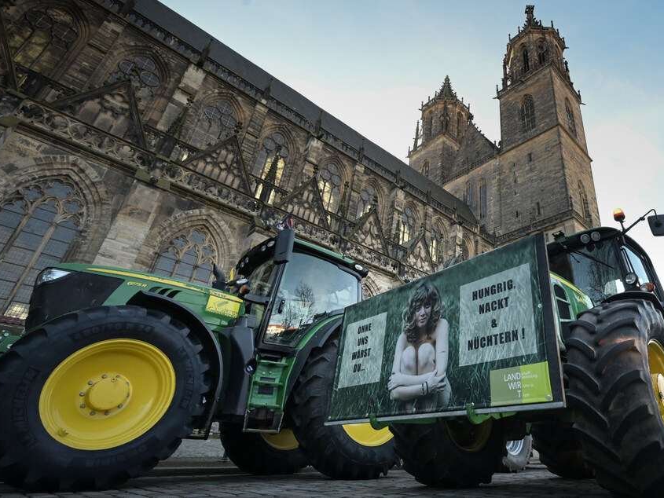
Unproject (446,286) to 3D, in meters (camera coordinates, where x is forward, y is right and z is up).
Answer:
(2.55, 0.83, -0.27)

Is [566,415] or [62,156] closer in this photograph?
[566,415]

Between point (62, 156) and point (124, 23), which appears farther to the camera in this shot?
point (124, 23)

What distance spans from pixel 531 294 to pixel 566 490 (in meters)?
1.97

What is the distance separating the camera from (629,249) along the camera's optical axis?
3544mm

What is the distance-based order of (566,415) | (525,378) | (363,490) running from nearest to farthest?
(525,378) < (566,415) < (363,490)

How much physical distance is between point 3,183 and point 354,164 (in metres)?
14.3

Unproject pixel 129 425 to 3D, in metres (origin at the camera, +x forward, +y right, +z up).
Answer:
(2.53, -1.42, -1.24)

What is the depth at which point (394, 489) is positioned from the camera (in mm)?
2846

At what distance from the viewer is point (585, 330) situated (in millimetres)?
2144

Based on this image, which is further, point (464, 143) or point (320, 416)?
point (464, 143)

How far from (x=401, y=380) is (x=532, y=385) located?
37.1 inches

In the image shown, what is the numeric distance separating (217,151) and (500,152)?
23.2m

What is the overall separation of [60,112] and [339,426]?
37.4 feet

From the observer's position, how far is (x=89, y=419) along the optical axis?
2.47 m

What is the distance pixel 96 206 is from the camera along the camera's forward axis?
10013 millimetres

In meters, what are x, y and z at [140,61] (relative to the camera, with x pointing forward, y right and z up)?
(14.42, -7.65, 7.50)

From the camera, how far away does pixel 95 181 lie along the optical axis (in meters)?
10.0

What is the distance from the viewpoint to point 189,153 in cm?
1287

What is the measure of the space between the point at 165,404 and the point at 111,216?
9099mm

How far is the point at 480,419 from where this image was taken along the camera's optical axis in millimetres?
2056

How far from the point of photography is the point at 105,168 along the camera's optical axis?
10.3 meters

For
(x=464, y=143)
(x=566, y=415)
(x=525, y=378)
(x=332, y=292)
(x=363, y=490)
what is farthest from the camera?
(x=464, y=143)
